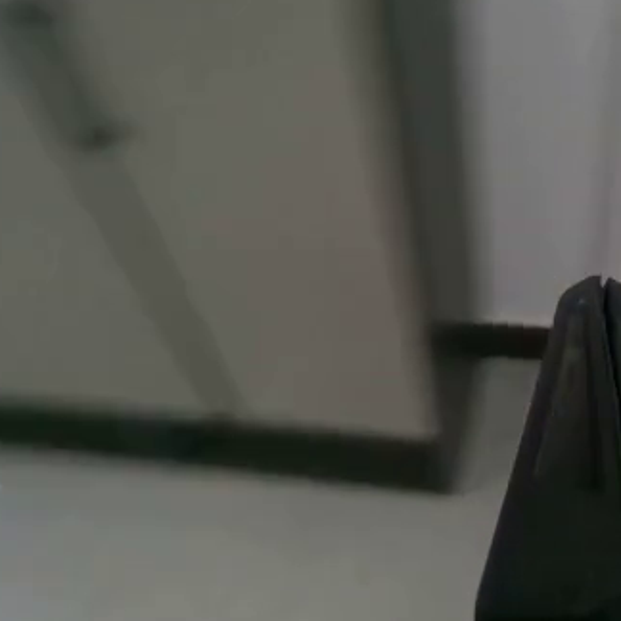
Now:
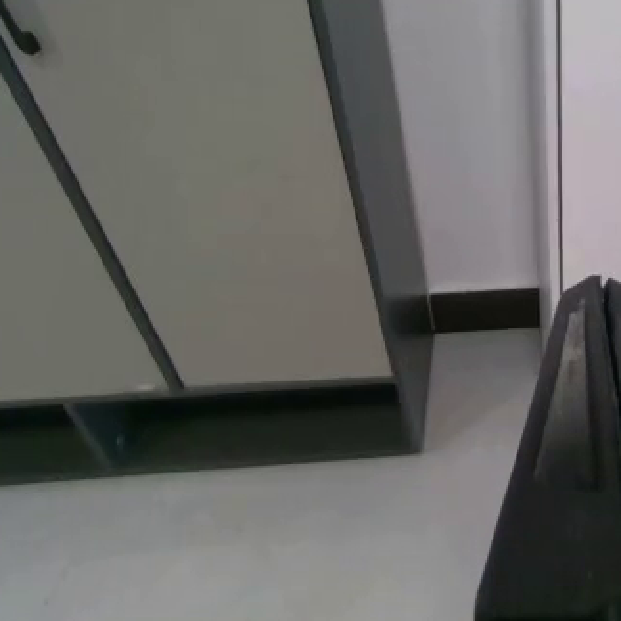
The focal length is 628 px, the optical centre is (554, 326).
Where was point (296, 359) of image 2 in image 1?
[338, 412]
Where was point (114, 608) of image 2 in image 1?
[163, 606]
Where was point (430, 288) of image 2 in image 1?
[477, 317]
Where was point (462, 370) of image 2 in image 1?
[506, 405]
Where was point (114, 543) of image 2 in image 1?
[169, 539]
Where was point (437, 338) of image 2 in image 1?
[488, 362]
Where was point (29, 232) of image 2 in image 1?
[100, 285]
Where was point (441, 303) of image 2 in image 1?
[489, 332]
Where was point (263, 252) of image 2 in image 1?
[311, 327]
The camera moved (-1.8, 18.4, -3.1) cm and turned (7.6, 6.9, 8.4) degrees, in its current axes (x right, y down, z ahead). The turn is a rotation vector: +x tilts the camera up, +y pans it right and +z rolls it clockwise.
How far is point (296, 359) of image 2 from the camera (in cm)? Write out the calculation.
In image 1: (338, 412)
Lens distortion: small
With the camera's turn undone = (338, 412) rotated by (-7.6, -6.9, -8.4) degrees = (264, 545)
Parallax in y = 545 - 359 = 186 px
Pixels from centre = 545 - 326 = 219 px
Depth = (focal length × move down - pixels from centre × move ahead) / parallax = (628 × 18.4 - 219 × (-3.1)) / 186 = (11555.2 - (-678.9)) / 186 = 12234.1 / 186 = 65.8 cm
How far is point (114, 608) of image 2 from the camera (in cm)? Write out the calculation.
In image 1: (163, 606)
Lens distortion: too large to triangulate
Depth ≈ 62.2 cm
